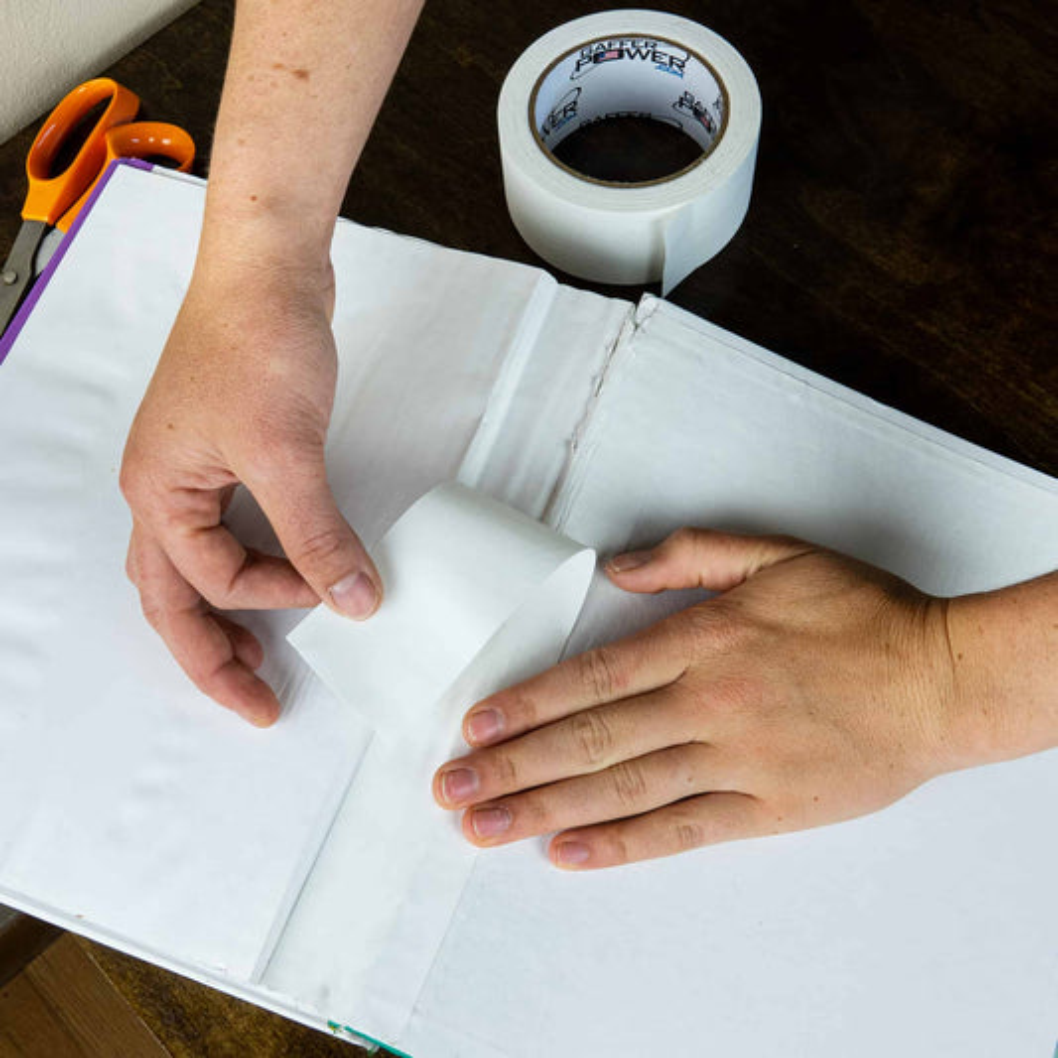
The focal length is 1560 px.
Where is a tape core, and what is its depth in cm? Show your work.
Location: (628, 96)
Endpoints: (530, 96), (727, 94)
Apparent span = √((727 − 530)² + (96 − 94)²) = 197 px
Real span ≈ 7.6 cm
Distance from the camera = focal length × real span / apparent span = 1560 × 7.6 / 197 = 60.2 cm
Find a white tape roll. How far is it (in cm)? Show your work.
Location: (622, 90)
Endpoints: (612, 282), (644, 10)
Apparent span = √((644 − 612)² + (282 − 10)²) = 274 px
Real span ≈ 10.3 cm
Distance from the camera = focal length × real span / apparent span = 1560 × 10.3 / 274 = 58.6 cm
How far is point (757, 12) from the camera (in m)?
0.662
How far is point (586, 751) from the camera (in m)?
0.522
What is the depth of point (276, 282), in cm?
51.3
